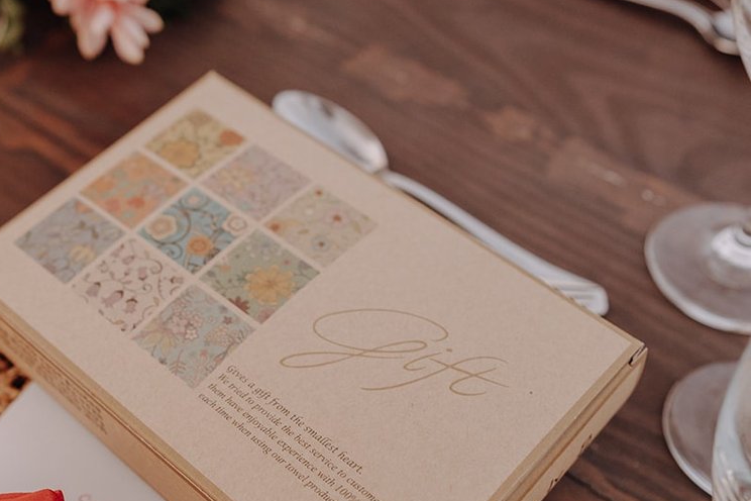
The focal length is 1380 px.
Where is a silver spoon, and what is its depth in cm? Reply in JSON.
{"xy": [378, 163], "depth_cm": 70.7}
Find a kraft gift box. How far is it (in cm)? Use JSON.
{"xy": [299, 360], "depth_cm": 54.5}
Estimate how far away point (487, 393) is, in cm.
53.1
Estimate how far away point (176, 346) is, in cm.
55.3
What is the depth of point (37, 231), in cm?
59.2
